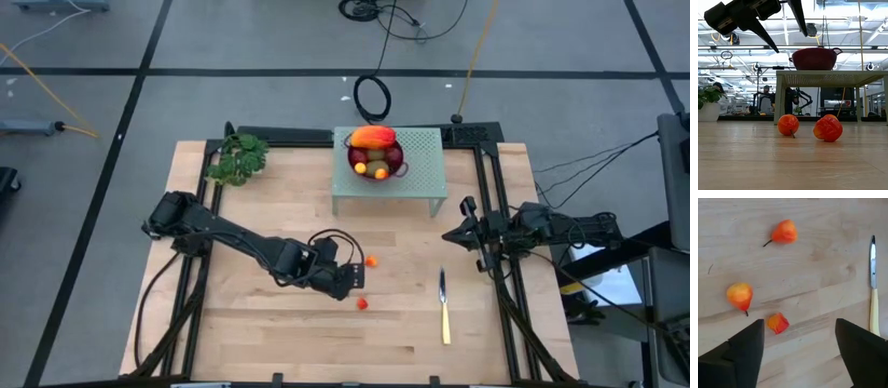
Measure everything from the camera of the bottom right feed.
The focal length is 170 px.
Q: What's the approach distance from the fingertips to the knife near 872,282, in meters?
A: 0.245 m along the approach axis.
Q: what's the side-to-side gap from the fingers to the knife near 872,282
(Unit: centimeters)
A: Estimate: 17.5 cm right.
